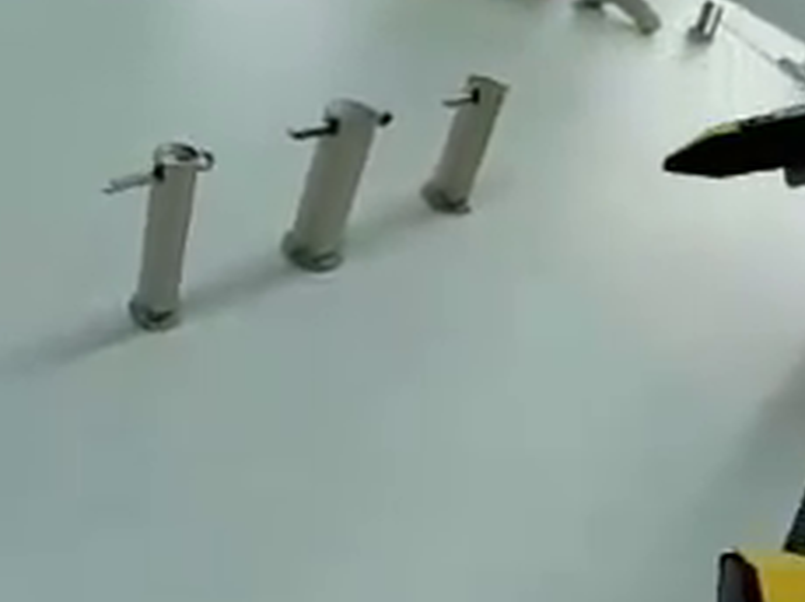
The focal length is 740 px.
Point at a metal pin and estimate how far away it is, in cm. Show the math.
Pixel: (449, 183)
Edges: (440, 207), (483, 77)
Span in the image = sqrt((483 - 440)^2 + (207 - 77)^2) = 137 px
Physical span: about 6.6 cm
Distance = focal length * physical span / span in the image = 740 * 6.6 / 137 = 35.6 cm
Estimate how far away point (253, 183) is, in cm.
33.5
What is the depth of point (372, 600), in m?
0.180
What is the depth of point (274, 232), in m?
0.308
